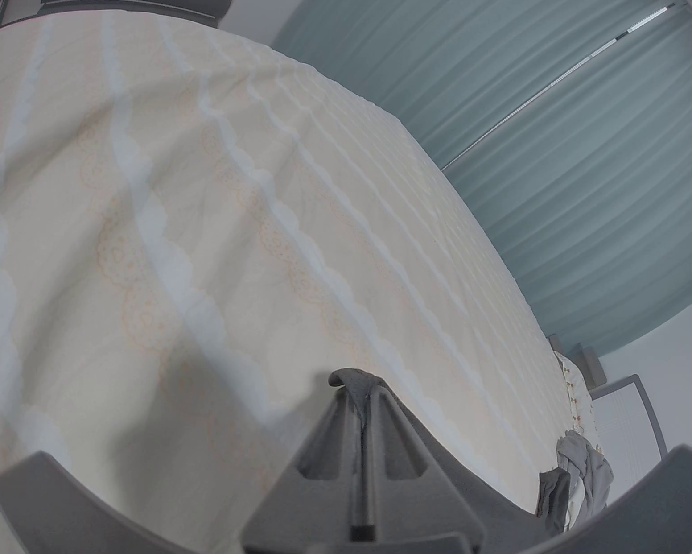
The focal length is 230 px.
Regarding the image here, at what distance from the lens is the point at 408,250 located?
0.23 metres

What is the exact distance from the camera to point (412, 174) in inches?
17.74

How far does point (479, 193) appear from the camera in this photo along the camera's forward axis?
1.09 meters

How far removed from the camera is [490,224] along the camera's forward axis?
3.682ft

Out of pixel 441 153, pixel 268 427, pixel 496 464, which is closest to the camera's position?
pixel 268 427

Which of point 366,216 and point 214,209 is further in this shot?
point 366,216

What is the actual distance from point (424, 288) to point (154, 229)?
211 mm

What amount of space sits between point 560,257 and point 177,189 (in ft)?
5.11

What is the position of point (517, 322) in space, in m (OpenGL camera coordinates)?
(0.439, -0.120, -0.499)

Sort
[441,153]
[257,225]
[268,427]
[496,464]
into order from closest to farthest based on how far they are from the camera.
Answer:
1. [268,427]
2. [257,225]
3. [496,464]
4. [441,153]

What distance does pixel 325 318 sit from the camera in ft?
0.40

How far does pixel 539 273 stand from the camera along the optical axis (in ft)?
3.53

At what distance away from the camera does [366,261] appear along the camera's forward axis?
0.573ft

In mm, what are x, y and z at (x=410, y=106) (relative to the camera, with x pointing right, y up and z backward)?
(349, 943, -1065)

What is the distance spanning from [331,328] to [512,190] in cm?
133.0

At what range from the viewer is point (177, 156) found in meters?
0.10

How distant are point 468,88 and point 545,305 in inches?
52.06

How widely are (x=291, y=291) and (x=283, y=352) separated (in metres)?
0.03

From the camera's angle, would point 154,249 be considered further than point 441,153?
No

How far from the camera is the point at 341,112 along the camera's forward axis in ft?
1.16

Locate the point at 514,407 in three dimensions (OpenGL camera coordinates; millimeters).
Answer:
(227, -181, -243)

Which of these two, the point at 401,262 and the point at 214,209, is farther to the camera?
the point at 401,262

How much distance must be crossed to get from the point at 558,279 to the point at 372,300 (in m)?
1.49
